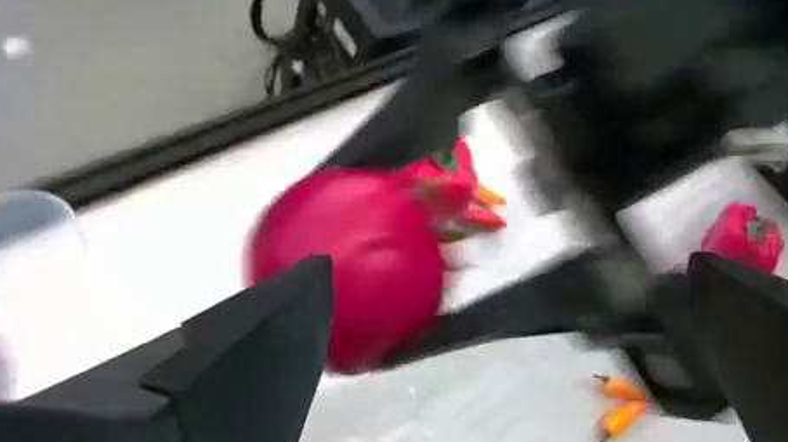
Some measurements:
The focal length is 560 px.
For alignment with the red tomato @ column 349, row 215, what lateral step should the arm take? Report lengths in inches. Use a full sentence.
Centering the tool tip on the red tomato @ column 349, row 215 calls for a sideways translation of 1.6 in to the left.

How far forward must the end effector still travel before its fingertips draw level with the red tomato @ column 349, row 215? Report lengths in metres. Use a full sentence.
Along the tool axis, the red tomato @ column 349, row 215 sits beyond the tool tip by 0.056 m.

